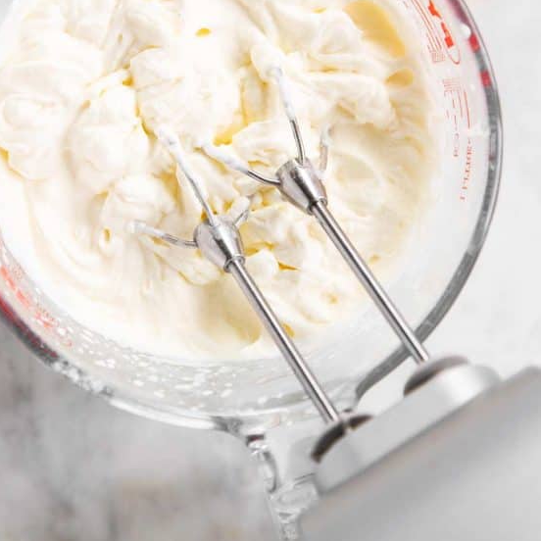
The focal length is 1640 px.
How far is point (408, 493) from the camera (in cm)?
40.6
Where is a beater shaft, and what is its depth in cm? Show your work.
Position in the image: (283, 341)
Edges: (233, 261), (335, 421)
Apparent size = sqrt((335 - 233)^2 + (421 - 261)^2) = 190 px
True size: about 5.3 cm
Depth = focal length * true size / apparent size = 1640 * 5.3 / 190 = 45.7 cm
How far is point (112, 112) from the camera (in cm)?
50.5
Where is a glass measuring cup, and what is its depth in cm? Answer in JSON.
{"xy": [450, 69], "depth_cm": 51.2}
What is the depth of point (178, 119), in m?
0.506
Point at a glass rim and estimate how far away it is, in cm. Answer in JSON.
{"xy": [292, 394], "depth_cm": 49.2}
